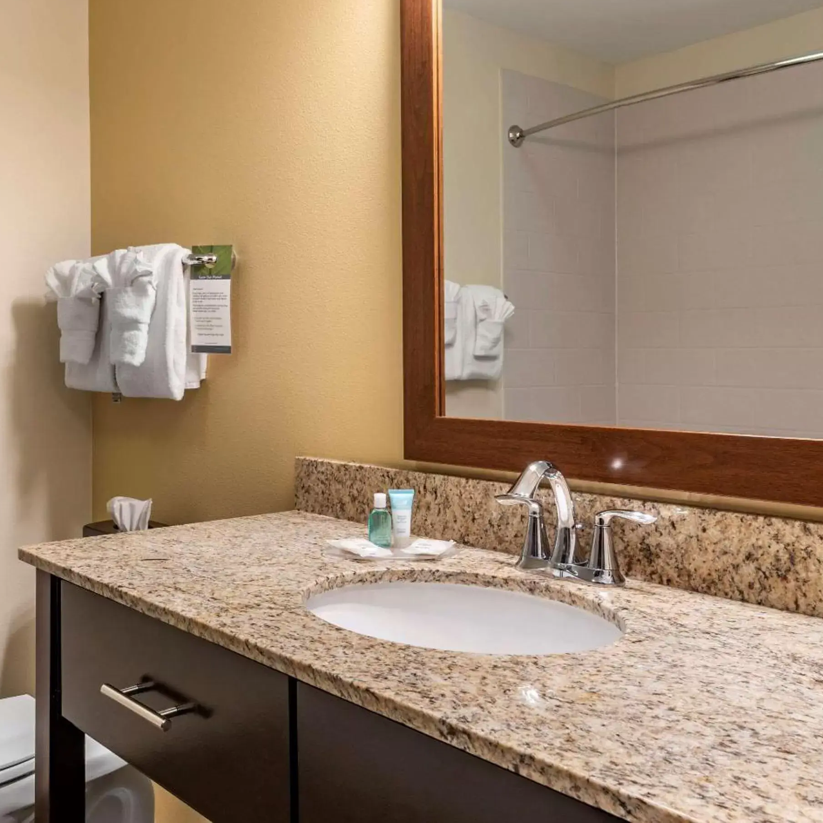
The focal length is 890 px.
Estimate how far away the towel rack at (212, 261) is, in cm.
181.5
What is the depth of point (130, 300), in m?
1.780
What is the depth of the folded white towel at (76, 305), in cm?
190.6
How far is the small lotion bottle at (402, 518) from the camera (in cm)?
129.2
